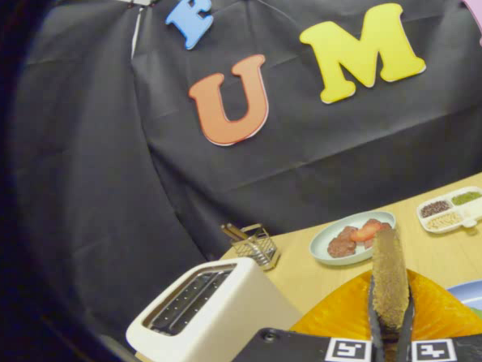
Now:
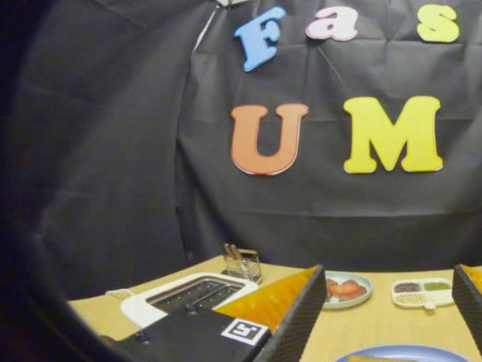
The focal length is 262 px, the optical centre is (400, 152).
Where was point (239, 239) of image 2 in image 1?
[243, 219]
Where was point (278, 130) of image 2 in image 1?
[241, 89]
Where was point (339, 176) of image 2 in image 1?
[320, 110]
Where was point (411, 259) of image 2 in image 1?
[428, 175]
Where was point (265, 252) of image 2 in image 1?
[273, 222]
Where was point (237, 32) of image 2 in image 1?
[168, 19]
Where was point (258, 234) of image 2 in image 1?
[260, 206]
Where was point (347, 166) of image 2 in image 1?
[325, 97]
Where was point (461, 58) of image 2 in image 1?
out of view
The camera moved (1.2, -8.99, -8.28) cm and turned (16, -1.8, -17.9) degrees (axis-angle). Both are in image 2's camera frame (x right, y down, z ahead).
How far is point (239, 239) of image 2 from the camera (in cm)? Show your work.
Same point in image 1: (243, 219)
Lens distortion: too large to triangulate
Depth by eye ≈ 79.6 cm
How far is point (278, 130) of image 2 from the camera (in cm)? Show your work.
Same point in image 1: (241, 89)
Lens distortion: too large to triangulate
Depth by eye ≈ 90.7 cm
